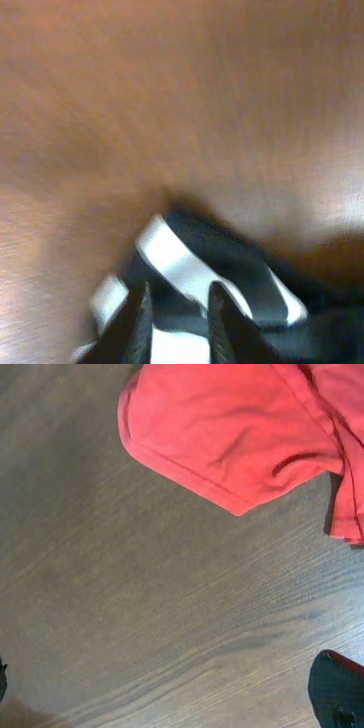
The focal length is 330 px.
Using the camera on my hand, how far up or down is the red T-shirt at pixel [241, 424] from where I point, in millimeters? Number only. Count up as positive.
49
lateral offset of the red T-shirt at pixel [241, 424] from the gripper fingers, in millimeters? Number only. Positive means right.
69
